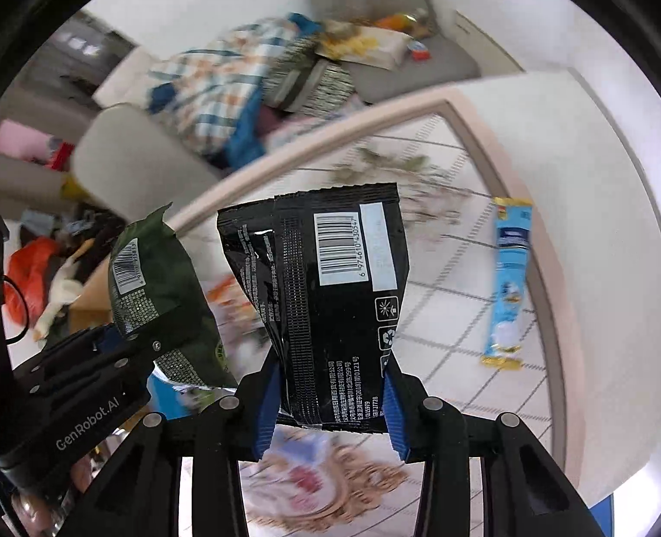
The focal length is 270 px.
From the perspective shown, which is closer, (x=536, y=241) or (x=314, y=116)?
(x=536, y=241)

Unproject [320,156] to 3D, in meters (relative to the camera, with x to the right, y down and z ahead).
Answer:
(-0.013, -0.147, 0.328)

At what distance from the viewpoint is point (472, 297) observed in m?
0.250

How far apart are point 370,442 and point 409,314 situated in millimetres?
157

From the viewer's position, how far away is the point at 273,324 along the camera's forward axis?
0.101 metres

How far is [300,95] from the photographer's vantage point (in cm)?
70.0

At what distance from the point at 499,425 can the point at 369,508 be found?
0.322 meters

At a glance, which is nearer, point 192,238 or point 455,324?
point 455,324

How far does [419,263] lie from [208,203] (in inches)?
12.56

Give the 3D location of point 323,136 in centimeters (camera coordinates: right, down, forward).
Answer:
(-1.0, -18.0, 33.1)

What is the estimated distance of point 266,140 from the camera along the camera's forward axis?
0.809m

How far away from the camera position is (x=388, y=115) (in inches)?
12.08

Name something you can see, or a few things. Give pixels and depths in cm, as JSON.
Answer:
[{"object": "blue tube", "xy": [509, 285], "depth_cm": 22.1}, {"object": "black foil sachet", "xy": [327, 293], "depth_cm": 10.0}, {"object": "floral desk", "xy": [457, 318], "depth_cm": 25.3}]

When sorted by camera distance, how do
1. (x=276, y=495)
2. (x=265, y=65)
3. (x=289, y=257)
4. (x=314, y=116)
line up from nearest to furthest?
(x=289, y=257)
(x=276, y=495)
(x=265, y=65)
(x=314, y=116)

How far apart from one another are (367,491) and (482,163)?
428mm

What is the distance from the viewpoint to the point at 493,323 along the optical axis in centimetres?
23.6

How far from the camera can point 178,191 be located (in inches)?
30.81

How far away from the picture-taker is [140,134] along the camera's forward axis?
0.534 metres
